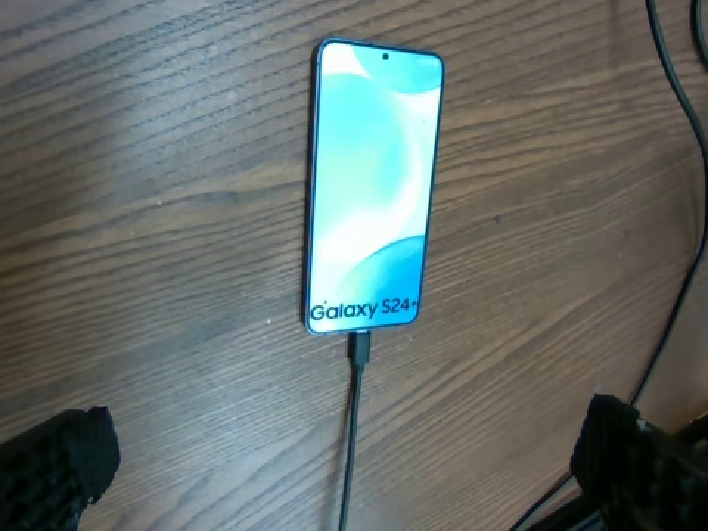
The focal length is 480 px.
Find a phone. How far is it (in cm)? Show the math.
Location: (378, 81)
Edge pixels: (367, 327), (380, 44)
Size in pixels = √((380 - 367)² + (327 - 44)²) = 283 px
Physical size ≈ 15.6 cm
Distance from the camera = focal length · physical size / size in pixels = 480 · 15.6 / 283 = 26.5 cm
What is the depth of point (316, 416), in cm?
30.1
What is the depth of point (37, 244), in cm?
21.5
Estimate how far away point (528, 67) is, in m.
0.29
